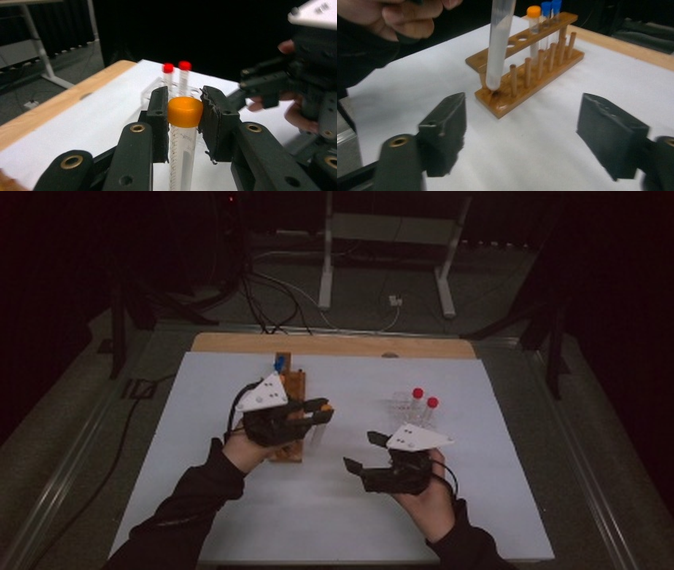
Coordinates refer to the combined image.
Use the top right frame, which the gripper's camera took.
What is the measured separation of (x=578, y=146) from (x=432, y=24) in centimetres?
23.4

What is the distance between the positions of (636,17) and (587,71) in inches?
77.48

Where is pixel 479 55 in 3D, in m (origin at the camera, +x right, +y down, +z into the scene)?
(-0.038, -0.060, 0.259)

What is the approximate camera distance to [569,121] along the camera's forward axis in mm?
263

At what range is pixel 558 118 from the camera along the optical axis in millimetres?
270

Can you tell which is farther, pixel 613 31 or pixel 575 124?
pixel 613 31

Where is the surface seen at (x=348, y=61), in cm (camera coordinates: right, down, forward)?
(-20.3, -4.5, 22.3)

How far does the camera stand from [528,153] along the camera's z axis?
23.2 cm

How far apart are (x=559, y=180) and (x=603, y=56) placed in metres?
0.293

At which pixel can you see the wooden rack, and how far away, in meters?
(528, 76), 0.284 meters

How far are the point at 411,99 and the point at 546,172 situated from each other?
27.1cm

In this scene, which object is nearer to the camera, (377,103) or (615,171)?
(615,171)

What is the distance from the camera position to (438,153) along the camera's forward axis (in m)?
0.069

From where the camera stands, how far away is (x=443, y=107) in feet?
0.267

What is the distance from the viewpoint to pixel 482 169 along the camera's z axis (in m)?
0.221

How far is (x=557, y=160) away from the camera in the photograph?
0.222 metres

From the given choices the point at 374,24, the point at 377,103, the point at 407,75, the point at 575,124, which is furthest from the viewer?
the point at 407,75

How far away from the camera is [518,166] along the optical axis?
22.0 centimetres
